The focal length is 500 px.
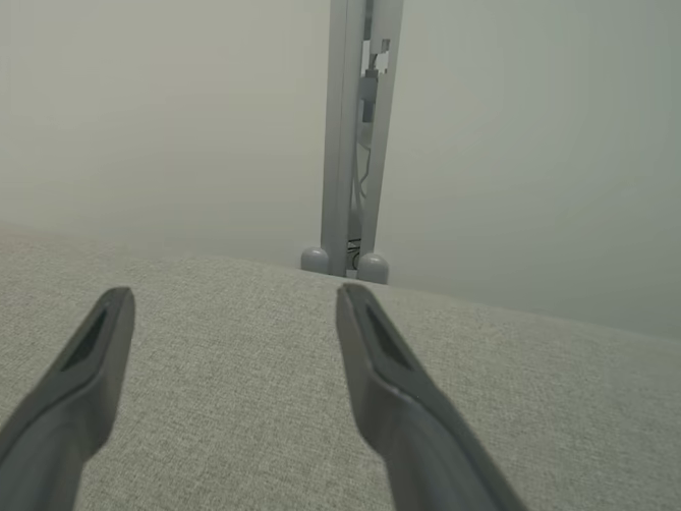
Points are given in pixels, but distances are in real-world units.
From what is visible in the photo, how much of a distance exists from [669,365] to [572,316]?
0.331m

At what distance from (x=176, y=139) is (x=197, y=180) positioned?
0.064m

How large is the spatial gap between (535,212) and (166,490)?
517 mm

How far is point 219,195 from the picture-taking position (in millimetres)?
693

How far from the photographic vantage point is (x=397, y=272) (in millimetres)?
691

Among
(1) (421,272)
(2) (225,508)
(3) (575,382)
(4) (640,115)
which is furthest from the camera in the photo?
(1) (421,272)

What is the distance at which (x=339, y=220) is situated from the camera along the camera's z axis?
2.209ft

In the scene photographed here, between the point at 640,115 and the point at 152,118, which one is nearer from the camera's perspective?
the point at 640,115

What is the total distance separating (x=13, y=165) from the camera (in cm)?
76.7

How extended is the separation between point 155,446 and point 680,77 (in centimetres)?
54.6

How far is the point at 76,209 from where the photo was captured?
775 millimetres

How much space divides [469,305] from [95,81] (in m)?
0.581

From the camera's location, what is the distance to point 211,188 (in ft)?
2.269

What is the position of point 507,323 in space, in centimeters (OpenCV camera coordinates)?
(10.4, 4.4, 35.5)

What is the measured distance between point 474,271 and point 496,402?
0.398m

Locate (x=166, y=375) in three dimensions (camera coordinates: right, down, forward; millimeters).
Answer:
(-94, 65, 259)

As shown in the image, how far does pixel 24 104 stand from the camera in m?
0.702

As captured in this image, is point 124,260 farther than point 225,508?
Yes

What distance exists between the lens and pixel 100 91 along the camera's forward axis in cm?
66.0

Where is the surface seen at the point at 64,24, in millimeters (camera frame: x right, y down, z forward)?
(-373, -318, 625)

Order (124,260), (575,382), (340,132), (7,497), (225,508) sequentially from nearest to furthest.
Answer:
(7,497) < (225,508) < (575,382) < (124,260) < (340,132)

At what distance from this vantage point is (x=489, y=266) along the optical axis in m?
0.654
